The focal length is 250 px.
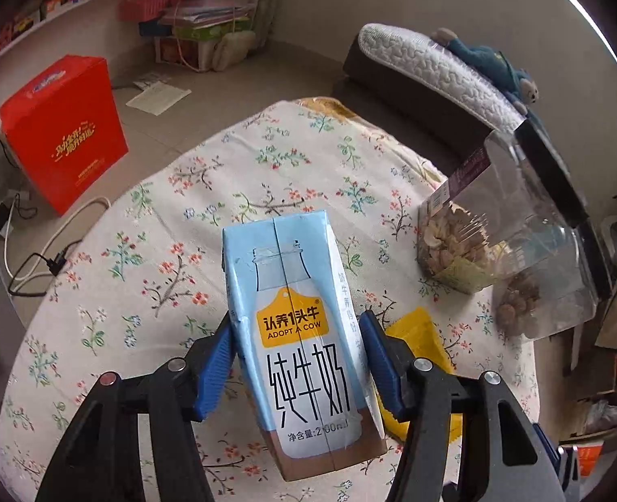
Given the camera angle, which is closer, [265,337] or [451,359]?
[265,337]

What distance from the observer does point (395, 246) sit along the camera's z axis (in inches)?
8.87

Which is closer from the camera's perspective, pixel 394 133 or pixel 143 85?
pixel 394 133

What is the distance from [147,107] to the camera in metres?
0.576

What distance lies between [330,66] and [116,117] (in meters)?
0.859

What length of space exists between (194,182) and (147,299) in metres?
0.112

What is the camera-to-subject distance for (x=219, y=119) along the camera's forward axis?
0.614 metres

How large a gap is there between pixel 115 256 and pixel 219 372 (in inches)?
5.73

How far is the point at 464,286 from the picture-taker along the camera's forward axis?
8.50 inches

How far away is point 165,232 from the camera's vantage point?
175 millimetres

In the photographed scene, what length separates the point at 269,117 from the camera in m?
0.263

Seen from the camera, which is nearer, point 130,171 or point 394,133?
point 394,133

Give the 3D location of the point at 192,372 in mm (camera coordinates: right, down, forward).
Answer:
(-38, 40, 70)

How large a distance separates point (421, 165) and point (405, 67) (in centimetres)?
22.0

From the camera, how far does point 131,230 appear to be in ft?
0.546

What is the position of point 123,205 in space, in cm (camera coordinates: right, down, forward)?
(-16.4, -4.1, 17.6)

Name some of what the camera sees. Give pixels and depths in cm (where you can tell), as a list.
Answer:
- milk carton (301, 343): 9.1 cm
- red box (62, 132)

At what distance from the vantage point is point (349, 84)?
0.425 metres
